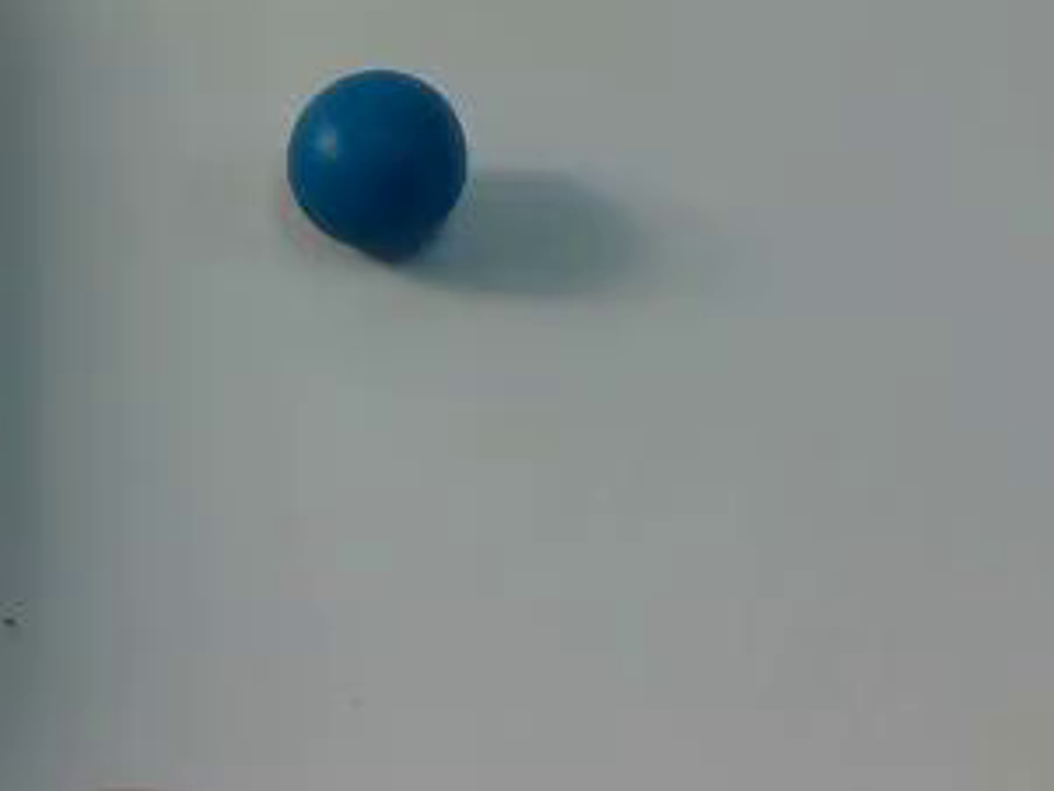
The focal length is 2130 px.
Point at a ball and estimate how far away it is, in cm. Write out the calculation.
Position in the image: (379, 159)
Endpoints: (296, 119), (459, 200)
Size in pixels = sqrt((459 - 296)^2 + (200 - 119)^2) = 182 px
Actual size ≈ 4.4 cm
Depth = focal length * actual size / size in pixels = 2130 * 4.4 / 182 = 51.5 cm
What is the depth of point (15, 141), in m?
0.555
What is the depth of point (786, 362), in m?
0.510
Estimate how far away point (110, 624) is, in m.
0.457
